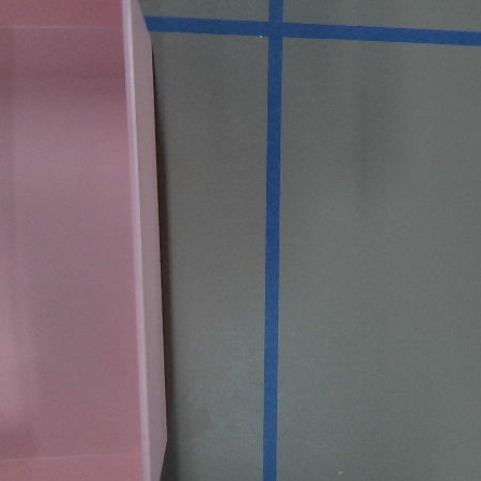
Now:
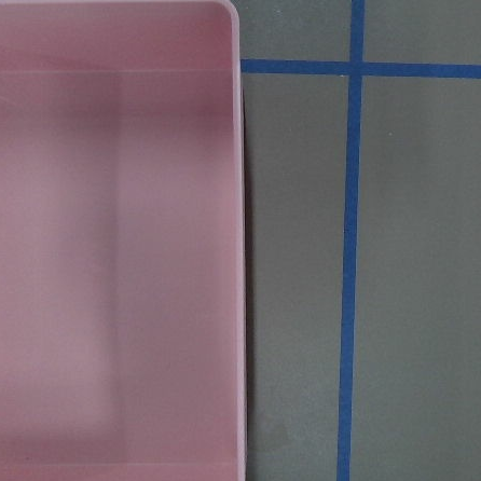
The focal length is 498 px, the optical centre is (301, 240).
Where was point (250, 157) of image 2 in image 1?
[163, 125]
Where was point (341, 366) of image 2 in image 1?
[265, 345]
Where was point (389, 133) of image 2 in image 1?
[313, 99]
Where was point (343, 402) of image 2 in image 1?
[268, 383]
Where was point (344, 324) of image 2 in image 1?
[268, 301]
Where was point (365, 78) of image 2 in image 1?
[285, 39]
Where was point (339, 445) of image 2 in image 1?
[264, 427]
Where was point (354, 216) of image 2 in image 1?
[276, 188]
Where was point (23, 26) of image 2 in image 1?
out of view
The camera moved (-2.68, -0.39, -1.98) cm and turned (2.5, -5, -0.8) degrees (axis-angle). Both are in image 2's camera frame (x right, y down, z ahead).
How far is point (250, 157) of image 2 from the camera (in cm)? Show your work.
Match in image 1: (163, 125)
Lens distortion: small
Corrected for the turn = (163, 125) rotated by (-2.5, 5, 0.8) degrees = (211, 148)
Shift in x = 211 - 250 = -39 px
Pixels from centre = 211 - 301 = -90 px
Depth = (focal length * move right - pixels from centre * move ahead) / shift = (498 * (-2.68) - (-90) * (-1.98)) / (-39) = (-1334.64 - 178.2) / (-39) = -1512.84 / (-39) = 38.8 cm
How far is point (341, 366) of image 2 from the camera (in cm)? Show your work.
Match in image 1: (265, 345)
Lens distortion: small
Corrected for the turn = (265, 345) rotated by (-2.5, 5, 0.8) degrees = (307, 367)
Shift in x = 307 - 341 = -34 px
Pixels from centre = 307 - 301 = 6 px
Depth = (focal length * move right - pixels from centre * move ahead) / shift = (498 * (-2.68) - 6 * (-1.98)) / (-34) = (-1334.64 - (-11.88)) / (-34) = -1322.76 / (-34) = 38.9 cm
